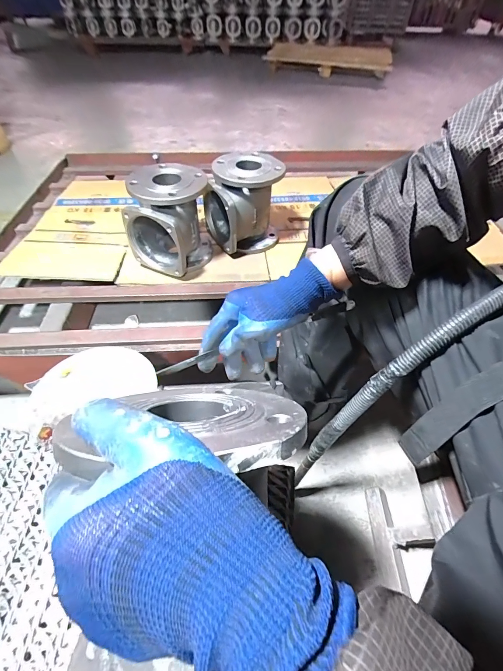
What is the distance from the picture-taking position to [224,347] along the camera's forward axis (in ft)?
1.236

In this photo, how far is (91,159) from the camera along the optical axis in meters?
1.212

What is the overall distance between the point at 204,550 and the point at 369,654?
5.9cm

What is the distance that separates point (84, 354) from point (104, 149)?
1.860 meters

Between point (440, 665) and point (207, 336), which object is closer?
point (440, 665)

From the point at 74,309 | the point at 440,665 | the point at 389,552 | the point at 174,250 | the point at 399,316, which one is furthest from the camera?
the point at 174,250

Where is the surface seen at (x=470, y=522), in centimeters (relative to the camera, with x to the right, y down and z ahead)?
(18.9, 16.2, 27.4)

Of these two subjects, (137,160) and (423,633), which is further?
(137,160)

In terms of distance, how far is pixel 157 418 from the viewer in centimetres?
16.0

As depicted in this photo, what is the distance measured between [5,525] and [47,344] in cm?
37.1

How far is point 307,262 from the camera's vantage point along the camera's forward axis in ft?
1.122

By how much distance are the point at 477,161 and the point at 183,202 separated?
0.570 meters

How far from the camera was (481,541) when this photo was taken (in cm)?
26.2

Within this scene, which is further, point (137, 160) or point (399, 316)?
point (137, 160)

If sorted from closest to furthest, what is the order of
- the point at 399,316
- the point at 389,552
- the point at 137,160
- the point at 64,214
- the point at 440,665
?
1. the point at 440,665
2. the point at 399,316
3. the point at 389,552
4. the point at 64,214
5. the point at 137,160

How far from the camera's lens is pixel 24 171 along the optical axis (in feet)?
4.699

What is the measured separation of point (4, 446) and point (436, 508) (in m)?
0.556

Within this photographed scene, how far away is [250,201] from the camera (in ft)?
2.553

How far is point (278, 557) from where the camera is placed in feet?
0.392

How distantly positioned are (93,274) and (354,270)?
0.697 metres

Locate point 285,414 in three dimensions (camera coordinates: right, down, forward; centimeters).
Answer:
(2.6, 5.9, 24.0)

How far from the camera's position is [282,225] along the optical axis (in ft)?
3.257

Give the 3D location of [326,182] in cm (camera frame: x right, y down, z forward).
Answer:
(30.4, -61.8, 128.0)
